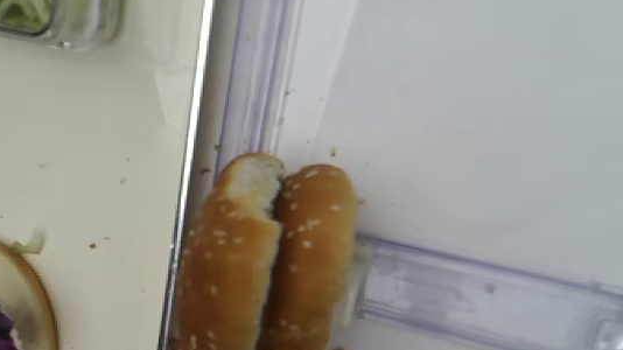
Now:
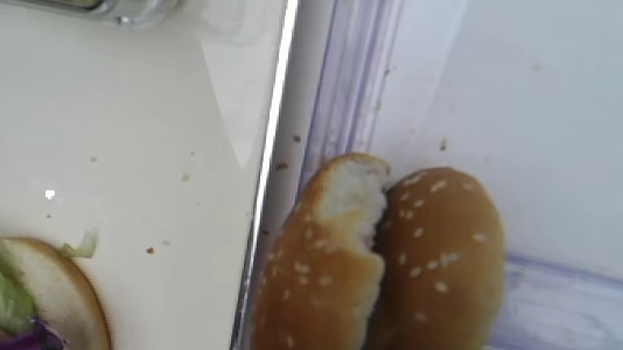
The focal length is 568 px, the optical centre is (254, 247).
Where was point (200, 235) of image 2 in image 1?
[136, 230]
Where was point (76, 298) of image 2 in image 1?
[25, 288]
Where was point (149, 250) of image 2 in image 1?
[92, 245]
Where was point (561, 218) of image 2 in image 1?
[425, 209]
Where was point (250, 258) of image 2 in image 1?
[176, 245]
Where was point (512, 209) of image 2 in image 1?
[388, 203]
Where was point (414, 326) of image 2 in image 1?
[288, 275]
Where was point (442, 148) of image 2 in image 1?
[332, 155]
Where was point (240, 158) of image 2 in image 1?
[170, 163]
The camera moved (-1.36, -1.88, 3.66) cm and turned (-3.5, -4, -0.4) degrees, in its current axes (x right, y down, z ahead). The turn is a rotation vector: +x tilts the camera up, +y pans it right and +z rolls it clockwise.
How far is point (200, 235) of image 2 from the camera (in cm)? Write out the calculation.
In image 1: (136, 230)
Lens distortion: small
Without the rotation = (136, 230) rotated by (3.5, 4, 0.4) degrees = (177, 195)
Disparity in y = 195 - 235 = -40 px
Pixels from centre = 195 - 247 = -52 px
Depth = (focal length * move down - pixels from centre * move ahead) / disparity = (568 * (-1.88) - (-52) * 3.66) / (-40) = (-1067.84 - (-190.32)) / (-40) = -877.52 / (-40) = 21.9 cm
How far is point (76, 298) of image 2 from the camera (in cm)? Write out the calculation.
In image 1: (25, 288)
Lens distortion: small
Without the rotation = (25, 288) rotated by (3.5, 4, 0.4) degrees = (70, 251)
Disparity in y = 251 - 298 = -47 px
Pixels from centre = 251 - 247 = 4 px
Depth = (focal length * move down - pixels from centre * move ahead) / disparity = (568 * (-1.88) - 4 * 3.66) / (-47) = (-1067.84 - 14.64) / (-47) = -1082.48 / (-47) = 23.0 cm
